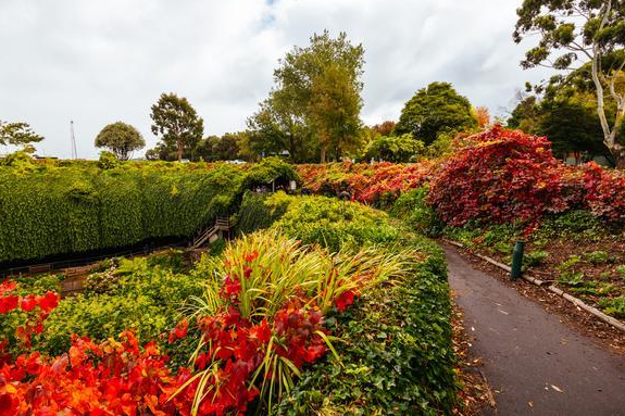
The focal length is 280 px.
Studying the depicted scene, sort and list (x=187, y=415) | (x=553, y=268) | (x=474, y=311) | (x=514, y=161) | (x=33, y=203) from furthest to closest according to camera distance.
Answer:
(x=33, y=203), (x=514, y=161), (x=553, y=268), (x=474, y=311), (x=187, y=415)

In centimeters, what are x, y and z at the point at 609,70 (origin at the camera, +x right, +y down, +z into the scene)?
(1504, -707, 1486)

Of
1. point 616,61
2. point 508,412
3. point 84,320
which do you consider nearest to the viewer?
point 508,412

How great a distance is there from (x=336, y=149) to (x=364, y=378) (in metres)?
21.8

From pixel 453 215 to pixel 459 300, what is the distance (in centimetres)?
495

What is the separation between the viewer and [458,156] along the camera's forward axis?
32.2ft

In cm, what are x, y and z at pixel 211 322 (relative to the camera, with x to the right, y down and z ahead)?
(-77, 86, 216)

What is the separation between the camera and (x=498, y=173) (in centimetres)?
847

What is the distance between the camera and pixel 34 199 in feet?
40.4

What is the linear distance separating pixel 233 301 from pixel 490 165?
8.97 meters

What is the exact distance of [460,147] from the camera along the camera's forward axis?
35.2 feet

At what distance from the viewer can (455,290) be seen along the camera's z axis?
5.52 meters

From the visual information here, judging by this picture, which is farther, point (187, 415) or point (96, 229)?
point (96, 229)

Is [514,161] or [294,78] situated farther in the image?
[294,78]

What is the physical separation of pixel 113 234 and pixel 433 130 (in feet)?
83.5

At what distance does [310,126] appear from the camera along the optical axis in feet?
79.8

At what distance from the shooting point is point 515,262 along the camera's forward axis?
590cm

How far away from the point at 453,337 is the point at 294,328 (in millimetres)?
3036

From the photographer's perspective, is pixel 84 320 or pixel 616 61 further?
pixel 616 61

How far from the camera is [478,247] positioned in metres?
7.78

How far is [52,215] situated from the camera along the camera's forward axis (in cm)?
1271

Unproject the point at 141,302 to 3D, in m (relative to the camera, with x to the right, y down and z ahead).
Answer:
(-2.70, 1.48, 4.44)

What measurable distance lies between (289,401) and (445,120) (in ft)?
90.7
